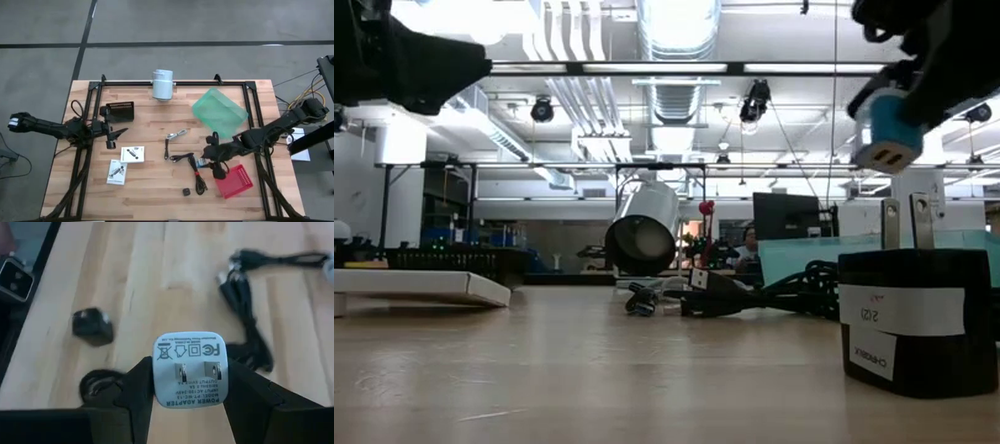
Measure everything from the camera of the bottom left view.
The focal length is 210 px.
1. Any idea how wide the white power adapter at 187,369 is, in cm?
3.2 centimeters
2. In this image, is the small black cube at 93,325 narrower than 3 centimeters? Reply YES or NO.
NO
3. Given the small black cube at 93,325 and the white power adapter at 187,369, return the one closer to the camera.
The white power adapter
